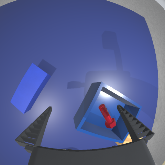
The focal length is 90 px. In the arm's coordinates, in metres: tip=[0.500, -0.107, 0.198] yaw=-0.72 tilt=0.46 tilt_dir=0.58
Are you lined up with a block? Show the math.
Block: at (30, 88)
Going straight down, the gripper lands at: (76, 97)
Gap right in the image ≈ -0.118 m
Gap up in the image ≈ 0.030 m
Image right, in the arm's axes = (cos(yaw), sin(yaw)) = (cos(-0.72), sin(-0.72)) = (0.752, -0.659)
Image up, in the arm's axes = (-sin(yaw), cos(yaw)) = (0.659, 0.752)
Move = gap right × image right + gap up × image up = -0.118 × (0.752, -0.659) + 0.030 × (0.659, 0.752) = (-0.069, 0.100) m
Goal = tip + move = (0.500, -0.107) + (-0.069, 0.100) = (0.431, -0.007) m
Distance to move = √((-0.069)² + 0.100²) = 0.121 m
Lined up (within 0.02 m)? 0.121 ≥ 0.02, so no
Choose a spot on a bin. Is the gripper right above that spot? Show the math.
Bin: at (96, 116)
Going straight down, the gripper lands at: (76, 97)
Gap right in the image ≈ 0.060 m
Gap up in the image ≈ -0.062 m
Image right, in the arm's axes = (cos(yaw), sin(yaw)) = (cos(-0.72), sin(-0.72)) = (0.752, -0.659)
Image up, in the arm's axes = (-sin(yaw), cos(yaw)) = (0.659, 0.752)
Move = gap right × image right + gap up × image up = 0.060 × (0.752, -0.659) + (-0.062) × (0.659, 0.752) = (0.004, -0.086) m
Goal = tip + move = (0.500, -0.107) + (0.004, -0.086) = (0.504, -0.193) m
Distance to move = √(0.004² + (-0.086)²) = 0.086 m
Lined up (within 0.02 m)? 0.086 ≥ 0.02, so no
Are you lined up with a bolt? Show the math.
Bolt: at (107, 117)
Going straight down, the gripper lands at: (76, 97)
Gap right in the image ≈ 0.085 m
Gap up in the image ≈ -0.058 m
Image right, in the arm's axes = (cos(yaw), sin(yaw)) = (cos(-0.72), sin(-0.72)) = (0.752, -0.659)
Image up, in the arm's axes = (-sin(yaw), cos(yaw)) = (0.659, 0.752)
Move = gap right × image right + gap up × image up = 0.085 × (0.752, -0.659) + (-0.058) × (0.659, 0.752) = (0.026, -0.100) m
Goal = tip + move = (0.500, -0.107) + (0.026, -0.100) = (0.526, -0.207) m
Distance to move = √(0.026² + (-0.100)²) = 0.103 m
Lined up (within 0.02 m)? 0.103 ≥ 0.02, so no
